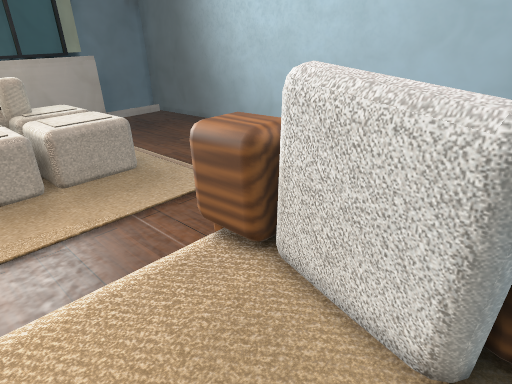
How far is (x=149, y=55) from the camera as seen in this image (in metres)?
5.188

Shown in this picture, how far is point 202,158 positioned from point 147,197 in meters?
1.593

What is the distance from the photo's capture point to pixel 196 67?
4511mm

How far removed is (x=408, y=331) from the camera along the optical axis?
1.408ft

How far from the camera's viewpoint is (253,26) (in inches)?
143.94

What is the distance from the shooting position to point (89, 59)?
174.21 inches

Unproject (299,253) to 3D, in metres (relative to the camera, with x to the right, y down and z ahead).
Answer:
(0.075, 0.106, 0.607)

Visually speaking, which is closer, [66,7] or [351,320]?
[351,320]

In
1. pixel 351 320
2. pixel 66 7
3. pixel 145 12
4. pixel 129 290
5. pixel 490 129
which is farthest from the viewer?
pixel 145 12

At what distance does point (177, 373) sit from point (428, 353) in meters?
0.306

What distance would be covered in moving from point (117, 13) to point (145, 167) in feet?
10.480

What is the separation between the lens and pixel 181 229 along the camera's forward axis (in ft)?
6.074

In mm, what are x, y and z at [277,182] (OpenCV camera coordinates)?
(41, -18, 679)

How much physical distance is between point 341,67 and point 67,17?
485.0 centimetres

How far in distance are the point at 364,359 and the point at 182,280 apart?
0.325 m

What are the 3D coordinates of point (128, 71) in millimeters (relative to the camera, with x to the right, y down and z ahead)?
(-1845, -1743, 5110)

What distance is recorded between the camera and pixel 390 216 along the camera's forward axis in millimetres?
411

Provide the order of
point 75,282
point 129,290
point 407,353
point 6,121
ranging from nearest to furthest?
point 407,353 < point 129,290 < point 75,282 < point 6,121

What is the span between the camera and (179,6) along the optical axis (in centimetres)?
437.9

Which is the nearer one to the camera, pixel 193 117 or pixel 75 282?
pixel 75 282

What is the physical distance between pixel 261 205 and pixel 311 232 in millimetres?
141

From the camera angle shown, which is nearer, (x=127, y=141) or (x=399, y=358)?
(x=399, y=358)

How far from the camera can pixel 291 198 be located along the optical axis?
0.588 meters
